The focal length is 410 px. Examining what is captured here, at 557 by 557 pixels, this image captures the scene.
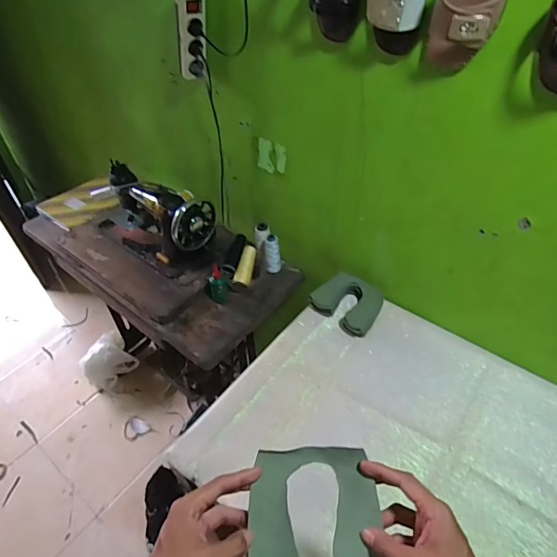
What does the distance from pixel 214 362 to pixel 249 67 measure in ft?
2.199

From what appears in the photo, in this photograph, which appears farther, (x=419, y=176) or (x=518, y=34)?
(x=419, y=176)

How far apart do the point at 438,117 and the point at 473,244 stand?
9.97 inches

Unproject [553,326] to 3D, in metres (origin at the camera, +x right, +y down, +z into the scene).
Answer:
(0.533, 0.092, 0.803)

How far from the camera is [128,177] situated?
3.717 ft

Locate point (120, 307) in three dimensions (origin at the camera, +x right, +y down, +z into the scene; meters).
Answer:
(-0.434, 0.079, 1.133)

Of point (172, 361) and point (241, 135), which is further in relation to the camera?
point (172, 361)

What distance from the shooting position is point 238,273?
1.073m

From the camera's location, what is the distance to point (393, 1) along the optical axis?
588mm

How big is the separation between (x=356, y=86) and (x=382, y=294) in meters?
0.492

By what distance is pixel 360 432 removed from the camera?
0.828 meters

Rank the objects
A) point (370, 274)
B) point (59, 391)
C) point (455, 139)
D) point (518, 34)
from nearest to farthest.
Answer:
1. point (518, 34)
2. point (455, 139)
3. point (370, 274)
4. point (59, 391)

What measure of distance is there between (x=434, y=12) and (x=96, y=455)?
5.561 feet

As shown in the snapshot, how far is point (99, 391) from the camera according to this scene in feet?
5.711

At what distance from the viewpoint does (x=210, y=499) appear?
41.4 centimetres

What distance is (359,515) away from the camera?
43.0 cm

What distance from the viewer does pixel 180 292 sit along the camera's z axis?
1063 mm

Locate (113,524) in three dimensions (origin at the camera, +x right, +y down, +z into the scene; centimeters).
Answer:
(-55.3, 82.5, 138.5)

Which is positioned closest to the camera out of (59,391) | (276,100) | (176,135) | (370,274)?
(276,100)

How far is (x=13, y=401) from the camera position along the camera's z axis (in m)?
1.733

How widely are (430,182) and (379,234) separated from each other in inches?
7.44

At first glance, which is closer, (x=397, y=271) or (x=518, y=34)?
(x=518, y=34)

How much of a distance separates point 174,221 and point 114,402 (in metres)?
1.099
